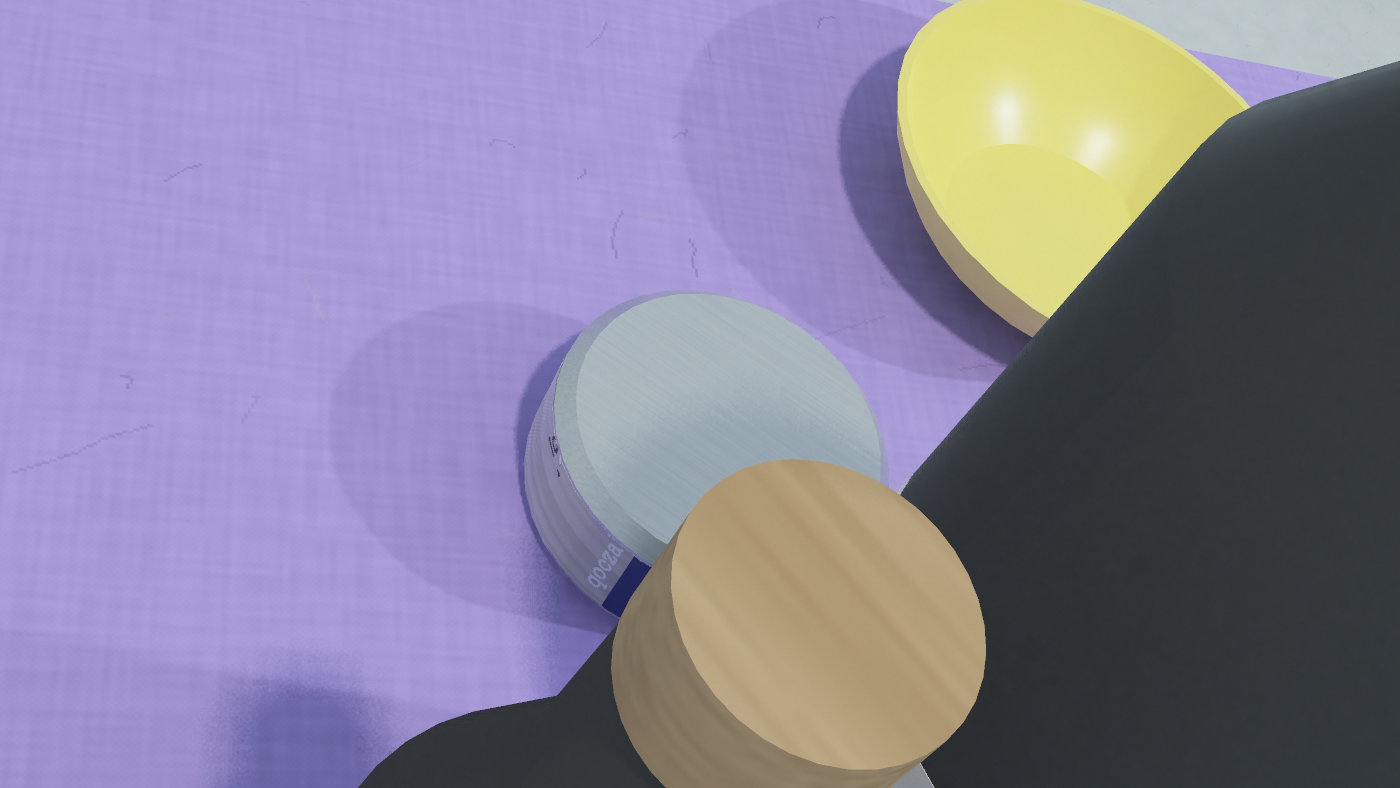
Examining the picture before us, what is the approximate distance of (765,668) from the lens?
147 millimetres

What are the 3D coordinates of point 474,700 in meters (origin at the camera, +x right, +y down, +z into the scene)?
(-0.050, 0.069, 0.390)

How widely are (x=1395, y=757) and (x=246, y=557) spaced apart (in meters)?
0.269

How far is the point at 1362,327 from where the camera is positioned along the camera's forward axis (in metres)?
0.172

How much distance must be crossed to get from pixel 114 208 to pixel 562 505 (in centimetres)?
13.6

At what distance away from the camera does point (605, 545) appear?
393 millimetres

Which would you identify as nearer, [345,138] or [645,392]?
[645,392]

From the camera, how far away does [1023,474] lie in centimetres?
21.3

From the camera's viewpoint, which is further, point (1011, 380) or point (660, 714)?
point (1011, 380)

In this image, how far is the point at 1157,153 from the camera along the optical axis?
21.88 inches

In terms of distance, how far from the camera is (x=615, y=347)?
41.2cm

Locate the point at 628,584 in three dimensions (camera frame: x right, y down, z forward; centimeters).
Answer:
(-1.6, 4.3, 39.7)

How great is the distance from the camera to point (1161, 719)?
0.654ft

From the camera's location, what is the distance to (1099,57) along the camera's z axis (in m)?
0.552

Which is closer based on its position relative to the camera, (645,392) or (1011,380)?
(1011,380)

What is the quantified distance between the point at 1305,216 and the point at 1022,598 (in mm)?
59

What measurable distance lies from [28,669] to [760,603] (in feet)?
0.841

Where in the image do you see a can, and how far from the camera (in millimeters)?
(678,427), 406 millimeters
